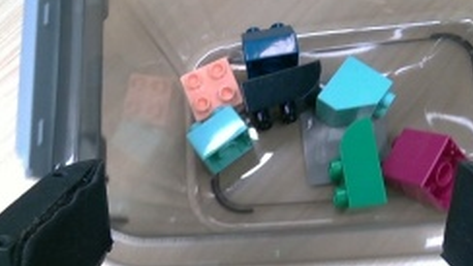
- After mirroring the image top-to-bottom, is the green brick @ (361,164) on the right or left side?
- right
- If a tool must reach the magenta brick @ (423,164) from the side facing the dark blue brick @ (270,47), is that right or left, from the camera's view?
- left
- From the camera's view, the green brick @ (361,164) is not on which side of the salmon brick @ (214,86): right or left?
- left
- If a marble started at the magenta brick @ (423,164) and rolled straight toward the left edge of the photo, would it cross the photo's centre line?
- yes
